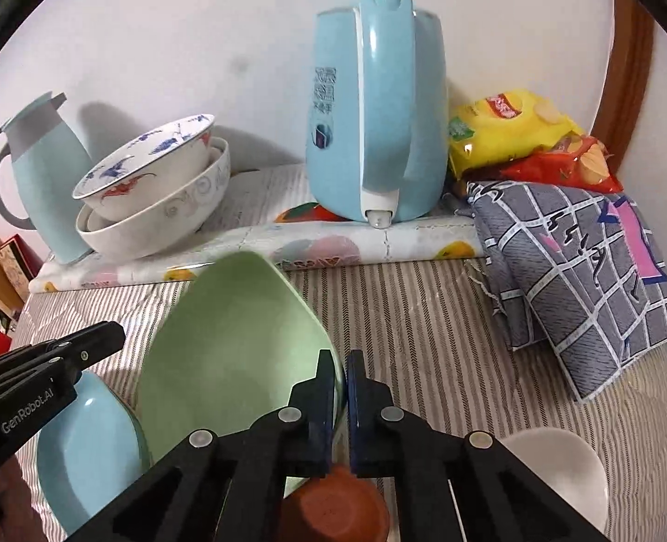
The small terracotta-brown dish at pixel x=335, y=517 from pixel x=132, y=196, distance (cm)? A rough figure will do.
29 cm
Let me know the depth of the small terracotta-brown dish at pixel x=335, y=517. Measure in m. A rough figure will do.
0.12 m
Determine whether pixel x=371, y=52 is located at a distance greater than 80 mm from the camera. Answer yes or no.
yes
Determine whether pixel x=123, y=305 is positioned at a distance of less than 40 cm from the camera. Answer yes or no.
yes
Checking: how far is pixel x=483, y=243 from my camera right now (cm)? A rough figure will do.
21 cm
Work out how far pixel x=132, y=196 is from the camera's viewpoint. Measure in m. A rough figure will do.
0.20 m
